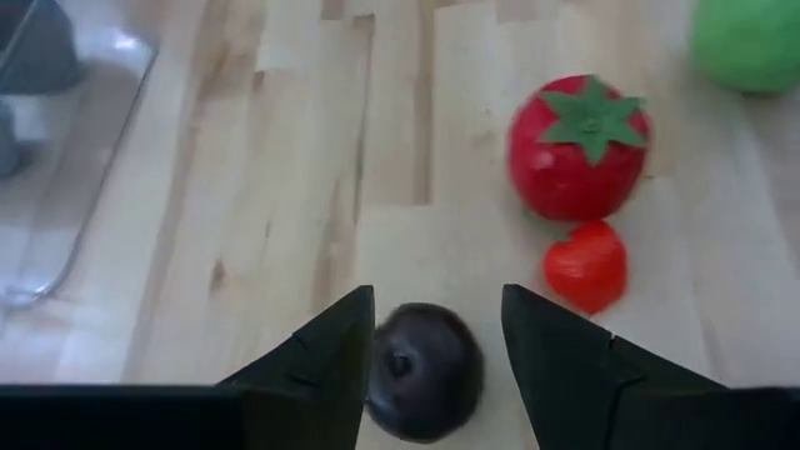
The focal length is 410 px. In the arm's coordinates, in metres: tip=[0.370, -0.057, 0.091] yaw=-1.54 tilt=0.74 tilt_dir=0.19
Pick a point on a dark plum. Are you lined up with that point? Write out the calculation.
Dark plum: at (426, 376)
Going straight down, the gripper lands at: (450, 331)
Gap right in the picture ≈ -0.010 m
Gap up in the picture ≈ -0.018 m
Picture right, in the arm's axes = (cos(yaw), sin(yaw)) = (cos(-1.54), sin(-1.54)) = (0.031, -1.000)
Picture up, in the arm's axes = (-sin(yaw), cos(yaw)) = (1.000, 0.031)
Move = gap right · picture right + gap up · picture up = -0.010 · (0.031, -1.000) + (-0.018) · (1.000, 0.031) = (-0.018, 0.009) m
New position = tip + move = (0.370, -0.057) + (-0.018, 0.009) = (0.352, -0.048) m
Distance to move = √((-0.018)² + 0.009²) = 0.02012 m
Lined up (within 0.02 m)? 0.02012 ≥ 0.02, so no
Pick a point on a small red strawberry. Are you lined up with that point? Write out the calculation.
Small red strawberry: at (584, 266)
Going straight down, the gripper lands at: (450, 331)
Gap right in the picture ≈ 0.061 m
Gap up in the picture ≈ 0.029 m
Picture right, in the arm's axes = (cos(yaw), sin(yaw)) = (cos(-1.54), sin(-1.54)) = (0.031, -1.000)
Picture up, in the arm's axes = (-sin(yaw), cos(yaw)) = (1.000, 0.031)
Move = gap right · picture right + gap up · picture up = 0.061 · (0.031, -1.000) + 0.029 · (1.000, 0.031) = (0.031, -0.060) m
New position = tip + move = (0.370, -0.057) + (0.031, -0.060) = (0.401, -0.117) m
Distance to move = √(0.031² + (-0.060)²) = 0.068 m
Lined up (within 0.02 m)? 0.068 ≥ 0.02, so no
